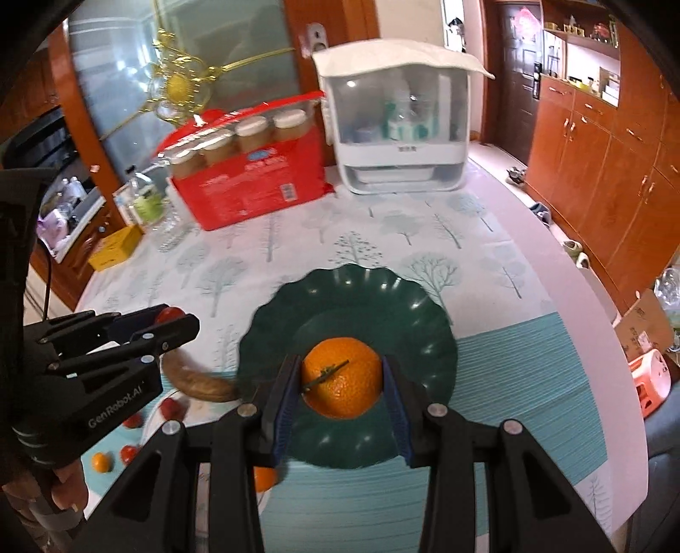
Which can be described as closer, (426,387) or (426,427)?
(426,427)

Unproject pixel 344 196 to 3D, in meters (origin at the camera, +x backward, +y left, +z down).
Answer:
(-0.494, -0.008, -0.191)

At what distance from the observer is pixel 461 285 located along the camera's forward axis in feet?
1.07

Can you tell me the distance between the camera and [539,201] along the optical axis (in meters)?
1.52

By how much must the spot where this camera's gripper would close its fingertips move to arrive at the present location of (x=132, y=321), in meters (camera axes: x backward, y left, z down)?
(-0.004, 0.142, -0.017)

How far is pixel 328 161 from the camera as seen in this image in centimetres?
58.8

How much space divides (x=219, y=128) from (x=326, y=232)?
272 millimetres

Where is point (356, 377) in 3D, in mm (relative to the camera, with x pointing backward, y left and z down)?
(-109, -7, 37)

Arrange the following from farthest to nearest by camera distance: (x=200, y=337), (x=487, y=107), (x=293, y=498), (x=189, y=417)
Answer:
(x=487, y=107) → (x=200, y=337) → (x=189, y=417) → (x=293, y=498)

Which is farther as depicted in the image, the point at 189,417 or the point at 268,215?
the point at 268,215

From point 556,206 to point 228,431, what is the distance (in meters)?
2.19

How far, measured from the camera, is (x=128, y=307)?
396mm

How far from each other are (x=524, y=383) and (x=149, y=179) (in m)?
0.84

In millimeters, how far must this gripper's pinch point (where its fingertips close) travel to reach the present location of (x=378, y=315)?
181

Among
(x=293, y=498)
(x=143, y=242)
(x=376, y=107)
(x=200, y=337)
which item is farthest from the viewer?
(x=143, y=242)

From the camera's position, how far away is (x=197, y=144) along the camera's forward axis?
353 millimetres

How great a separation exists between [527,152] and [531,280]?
2634 millimetres

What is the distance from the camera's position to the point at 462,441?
0.06 meters

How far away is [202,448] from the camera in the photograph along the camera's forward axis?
0.202 ft

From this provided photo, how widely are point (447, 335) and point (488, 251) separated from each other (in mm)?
190

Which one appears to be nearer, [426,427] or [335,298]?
[426,427]

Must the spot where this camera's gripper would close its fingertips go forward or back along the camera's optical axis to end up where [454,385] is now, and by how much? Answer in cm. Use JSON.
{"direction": "forward", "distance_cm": 9.3}

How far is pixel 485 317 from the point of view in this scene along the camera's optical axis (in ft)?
0.95

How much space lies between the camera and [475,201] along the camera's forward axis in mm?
440

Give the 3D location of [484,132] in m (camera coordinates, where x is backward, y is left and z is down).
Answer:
(-2.230, -1.641, -1.828)

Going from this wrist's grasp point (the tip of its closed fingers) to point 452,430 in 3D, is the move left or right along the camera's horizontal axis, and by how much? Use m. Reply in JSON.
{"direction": "right", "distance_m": 0.033}

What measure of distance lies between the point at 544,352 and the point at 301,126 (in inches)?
19.51
